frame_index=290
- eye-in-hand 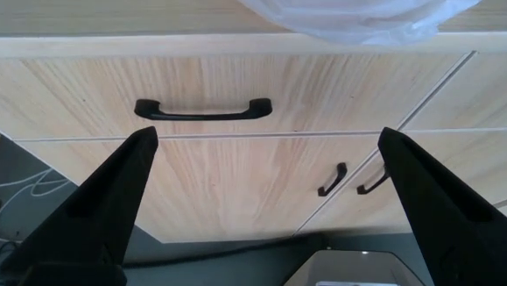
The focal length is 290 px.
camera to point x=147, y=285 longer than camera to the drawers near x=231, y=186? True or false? true
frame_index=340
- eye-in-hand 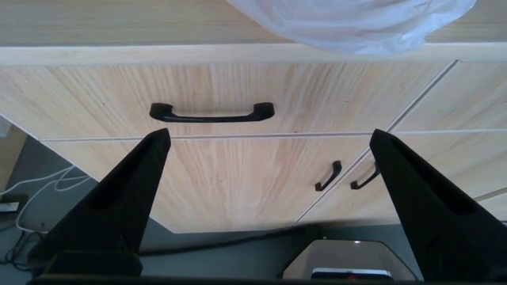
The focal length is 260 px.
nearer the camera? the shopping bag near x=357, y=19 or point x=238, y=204 the shopping bag near x=357, y=19
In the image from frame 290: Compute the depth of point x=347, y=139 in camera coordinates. 35.1 centimeters
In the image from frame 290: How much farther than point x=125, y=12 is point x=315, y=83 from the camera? 4.7 centimeters
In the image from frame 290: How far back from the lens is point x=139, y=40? 20.2 centimeters
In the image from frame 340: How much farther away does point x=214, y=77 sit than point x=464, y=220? 15.9 centimeters
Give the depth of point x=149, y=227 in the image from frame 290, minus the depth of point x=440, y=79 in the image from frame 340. 44.2 centimeters
